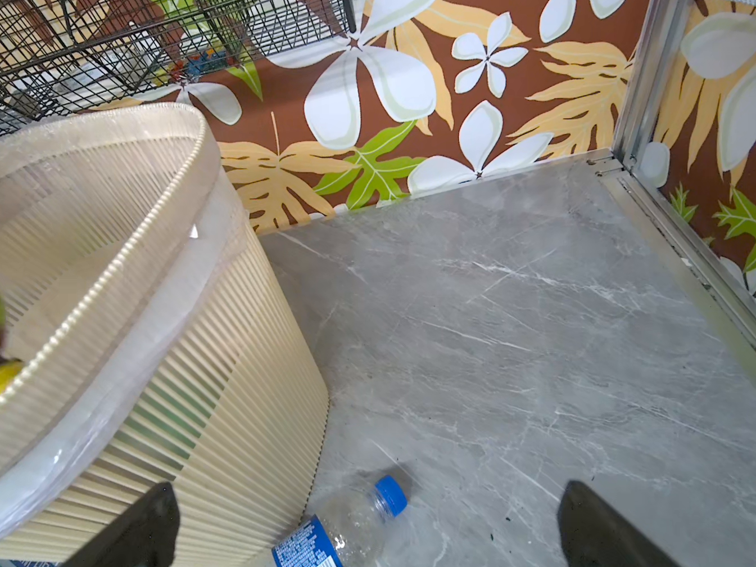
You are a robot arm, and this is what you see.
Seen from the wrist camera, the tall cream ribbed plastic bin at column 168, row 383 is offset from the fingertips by 0.094m to the left.
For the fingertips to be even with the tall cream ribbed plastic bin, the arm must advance 0.086m.
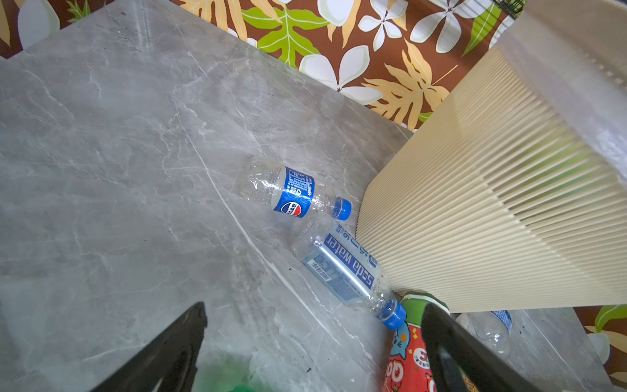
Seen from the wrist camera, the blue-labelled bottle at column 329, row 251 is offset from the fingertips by 0.023m to the right.
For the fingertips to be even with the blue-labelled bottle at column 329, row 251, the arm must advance 0.136m.
